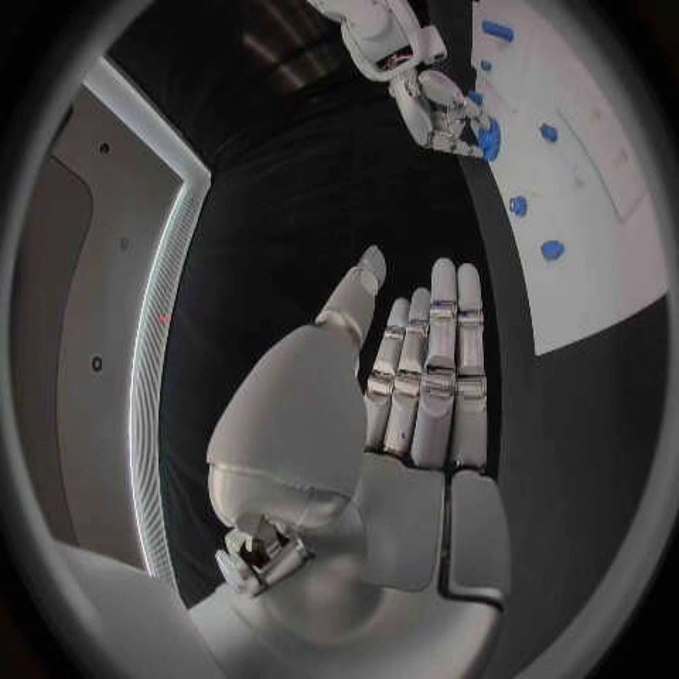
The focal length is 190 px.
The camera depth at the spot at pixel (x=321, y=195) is 83.9 centimeters.
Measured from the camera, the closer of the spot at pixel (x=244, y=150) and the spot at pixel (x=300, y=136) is the spot at pixel (x=300, y=136).
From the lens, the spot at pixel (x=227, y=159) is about 132.2 centimeters away.
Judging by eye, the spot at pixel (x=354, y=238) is 69.9 centimeters from the camera.
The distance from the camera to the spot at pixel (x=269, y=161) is 110.6 centimeters.
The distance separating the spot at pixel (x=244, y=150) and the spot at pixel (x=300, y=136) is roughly 63.9 centimeters.
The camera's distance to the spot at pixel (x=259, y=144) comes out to 122.5 centimeters.
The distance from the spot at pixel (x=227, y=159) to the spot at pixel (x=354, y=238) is 166.8 centimeters.
